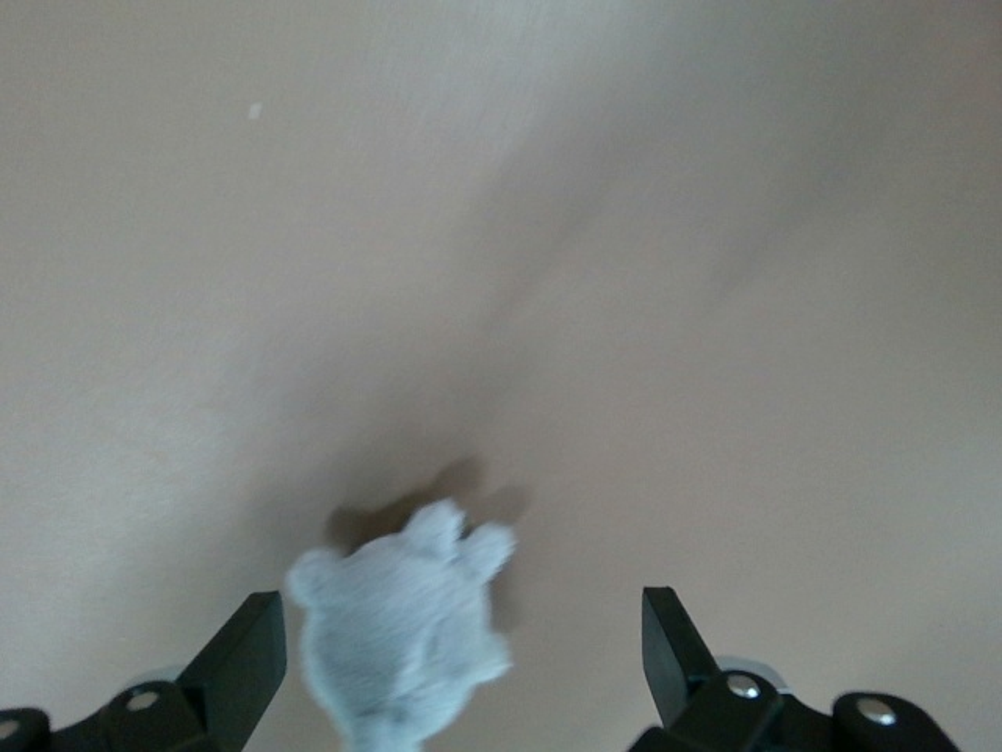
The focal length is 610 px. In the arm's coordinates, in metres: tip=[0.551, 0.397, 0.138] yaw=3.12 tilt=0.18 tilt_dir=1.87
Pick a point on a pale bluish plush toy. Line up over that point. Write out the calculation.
Pale bluish plush toy: at (398, 646)
Where the gripper would land: (462, 424)
Error right in the picture ≈ -0.029 m
Error up in the picture ≈ -0.067 m
Picture right, in the arm's axes = (cos(yaw), sin(yaw)) = (cos(3.12), sin(3.12)) = (-1.000, 0.022)
Picture up, in the arm's axes = (-sin(yaw), cos(yaw)) = (-0.022, -1.000)
Move = error right × picture right + error up × picture up = -0.029 × (-1.000, 0.022) + (-0.067) × (-0.022, -1.000) = (0.030, 0.066) m
Target = tip + move = (0.551, 0.397) + (0.030, 0.066) = (0.581, 0.463) m
Distance to move = √(0.030² + 0.066²) = 0.072 m
Lined up before moving (within 0.02 m)? 0.072 ≥ 0.02, so no
